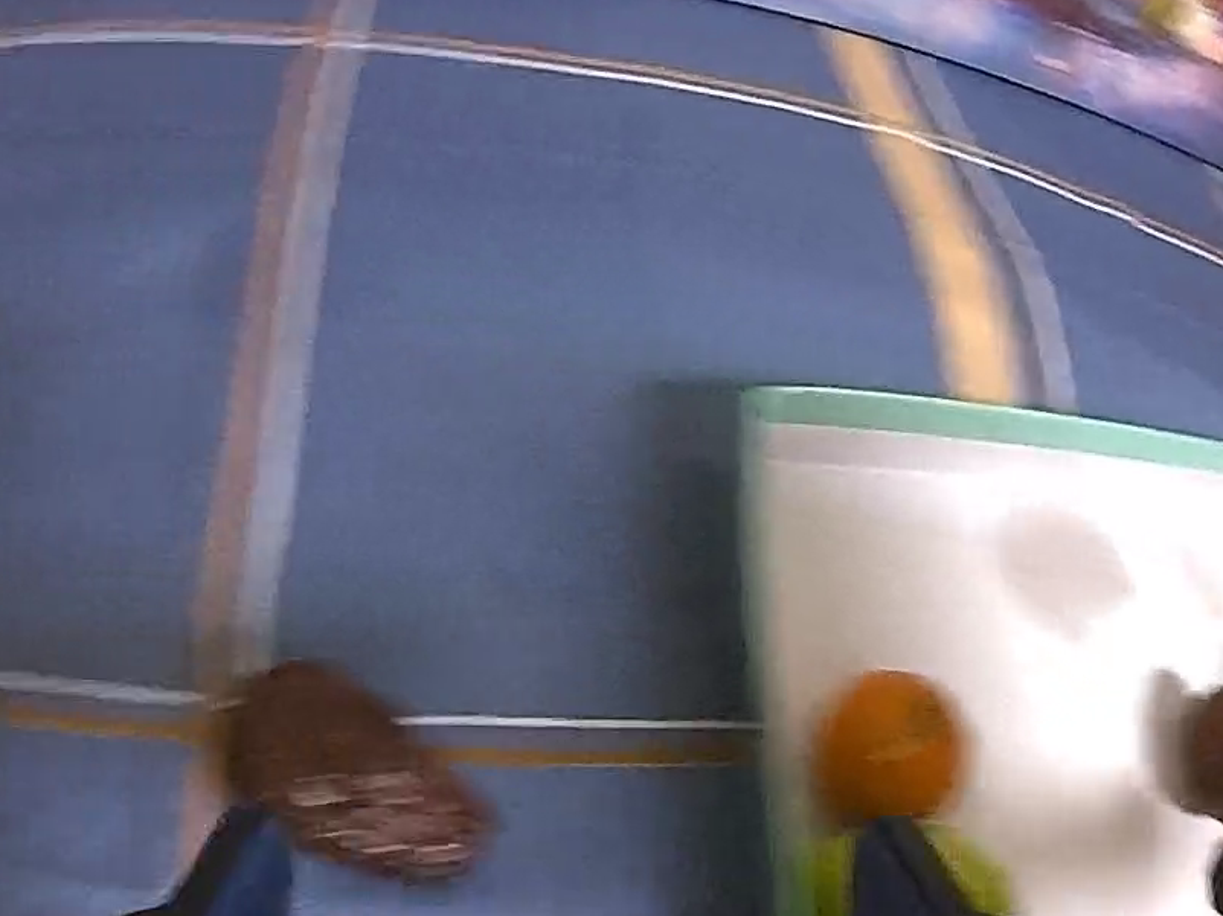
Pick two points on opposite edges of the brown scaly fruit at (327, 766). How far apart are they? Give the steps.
Actual size ≈ 5.6 cm
Edge pixels: (234, 694), (463, 872)
Size in pixels = √((463 - 234)² + (872 - 694)²) = 290 px
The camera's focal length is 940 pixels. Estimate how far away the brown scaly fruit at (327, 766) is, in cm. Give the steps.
Distance = focal length · actual size / size in pixels = 940 · 5.6 / 290 = 18.2 cm
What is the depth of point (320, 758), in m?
0.166
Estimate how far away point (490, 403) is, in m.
0.233
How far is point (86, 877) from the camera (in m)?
0.171
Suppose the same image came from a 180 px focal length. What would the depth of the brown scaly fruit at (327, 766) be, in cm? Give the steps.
Distance = focal length · actual size / size in pixels = 180 · 5.6 / 290 = 3.5 cm
